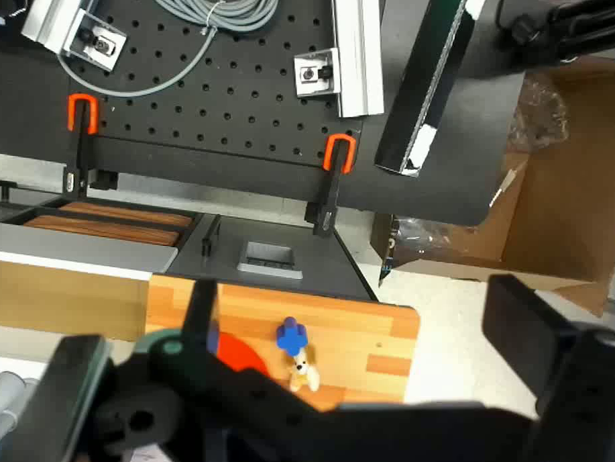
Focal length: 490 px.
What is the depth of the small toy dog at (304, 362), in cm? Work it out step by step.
True size ~ 5.3 cm
Endpoints: (304, 348), (304, 384)
Apparent size = 384 - 348 = 36 px
Distance from the camera = focal length * true size / apparent size = 490 * 5.3 / 36 = 72.1 cm
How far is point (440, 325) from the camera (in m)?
1.324
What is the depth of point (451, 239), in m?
1.243
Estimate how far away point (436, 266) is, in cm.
92.8
